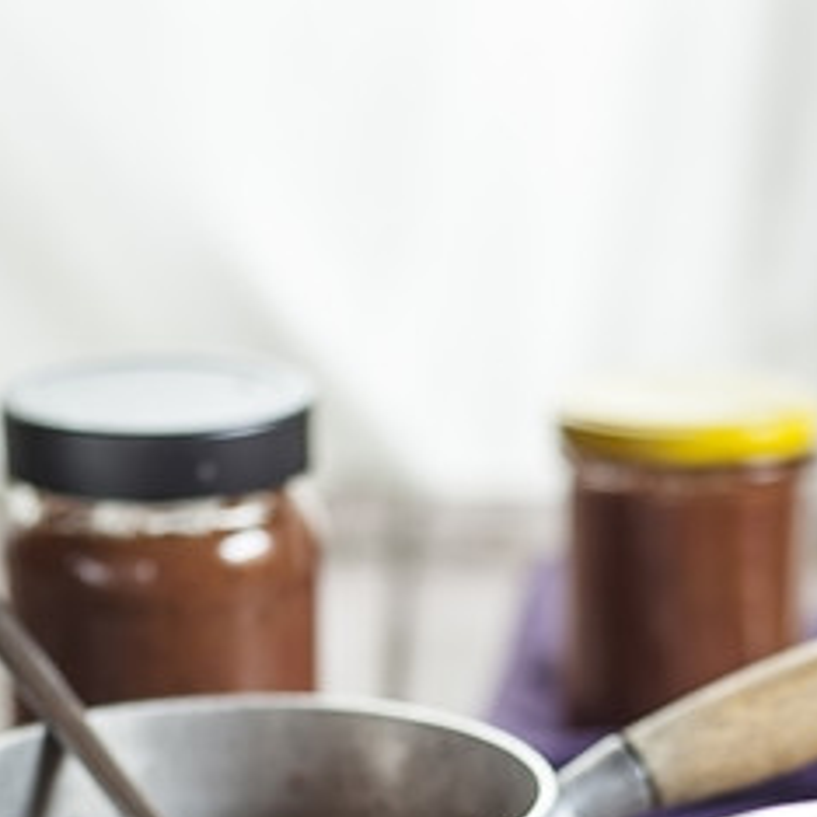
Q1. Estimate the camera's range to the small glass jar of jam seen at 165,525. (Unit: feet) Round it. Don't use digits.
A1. four feet

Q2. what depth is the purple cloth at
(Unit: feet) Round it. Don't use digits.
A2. four feet

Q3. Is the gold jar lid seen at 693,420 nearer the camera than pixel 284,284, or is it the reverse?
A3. the gold jar lid seen at 693,420

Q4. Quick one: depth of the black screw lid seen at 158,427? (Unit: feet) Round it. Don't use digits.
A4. four feet

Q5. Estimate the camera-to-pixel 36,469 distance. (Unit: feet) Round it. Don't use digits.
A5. four feet

